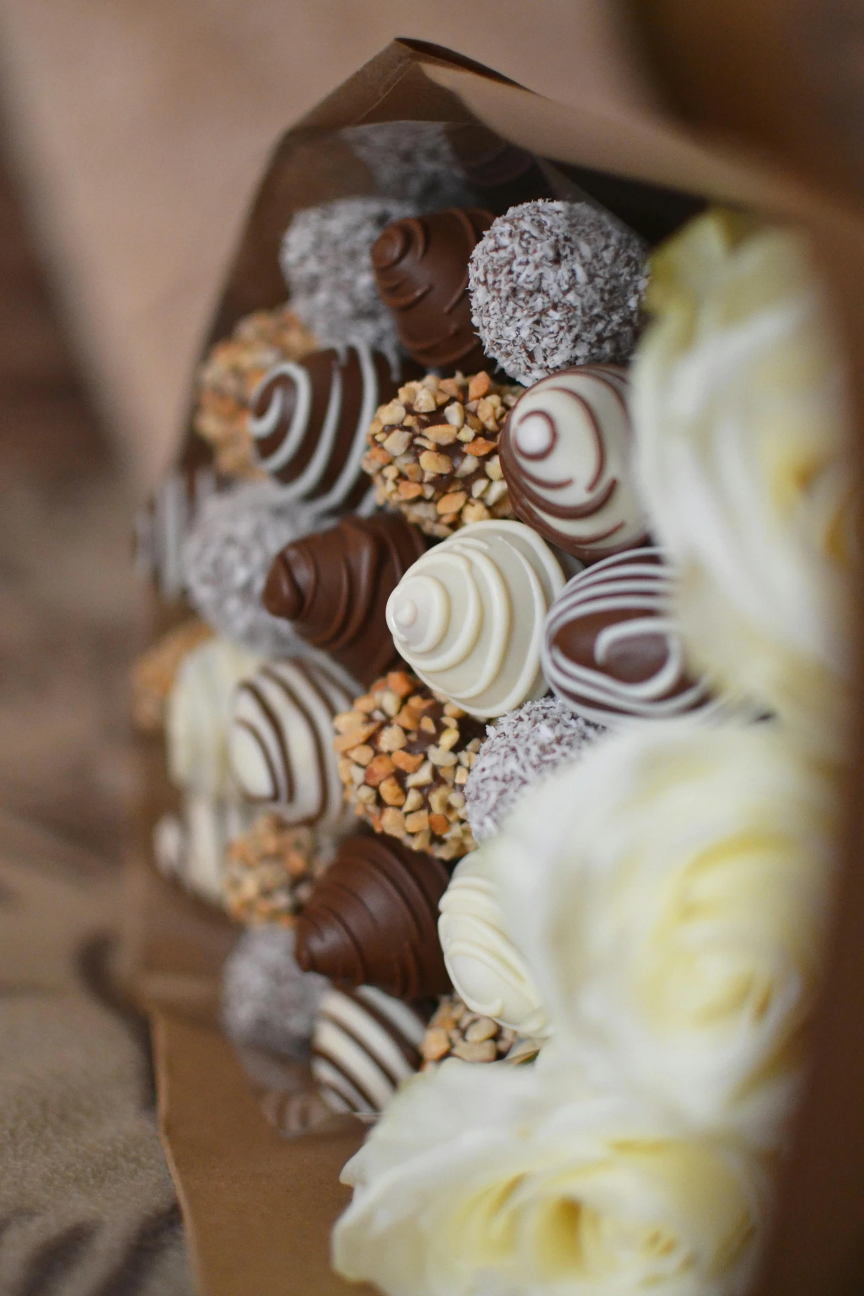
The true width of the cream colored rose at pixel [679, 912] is 7.0cm.
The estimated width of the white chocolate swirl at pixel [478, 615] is 3.9cm.
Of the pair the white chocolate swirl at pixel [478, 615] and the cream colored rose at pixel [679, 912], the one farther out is the white chocolate swirl.
